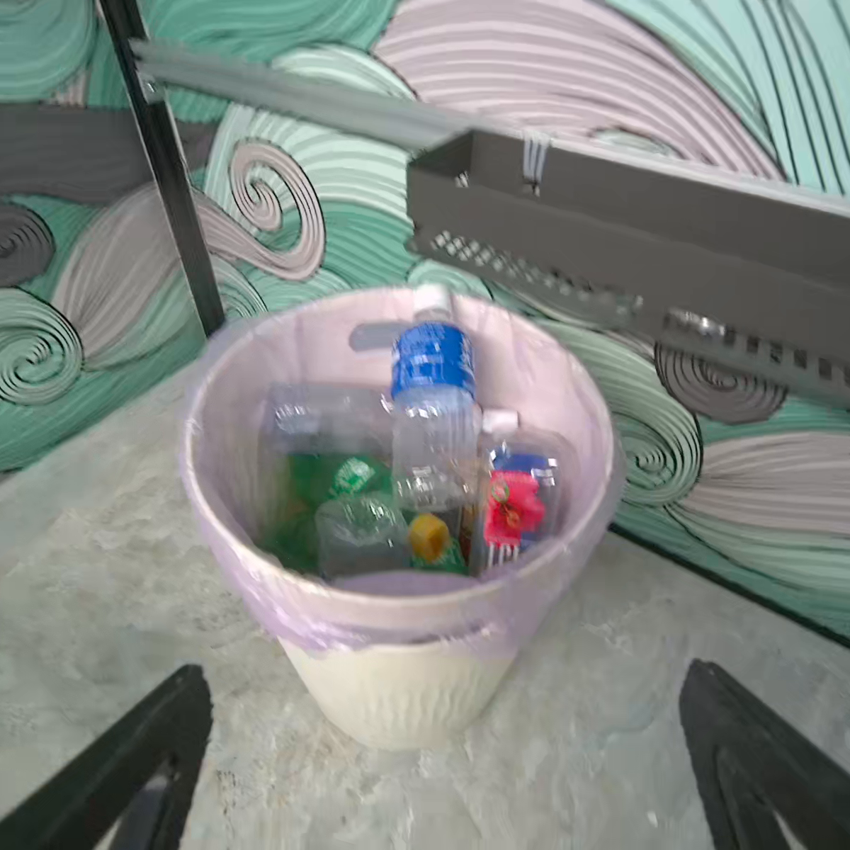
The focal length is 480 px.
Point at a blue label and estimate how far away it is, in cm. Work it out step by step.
Pixel: (431, 349)
Edge pixels: (394, 359), (472, 360)
Size in pixels = sqrt((472 - 394)^2 + (360 - 359)^2) = 78 px
Actual size: about 5.6 cm
Distance = focal length * actual size / size in pixels = 480 * 5.6 / 78 = 34.5 cm
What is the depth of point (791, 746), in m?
0.071
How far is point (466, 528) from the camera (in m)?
0.365
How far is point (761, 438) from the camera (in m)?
0.483
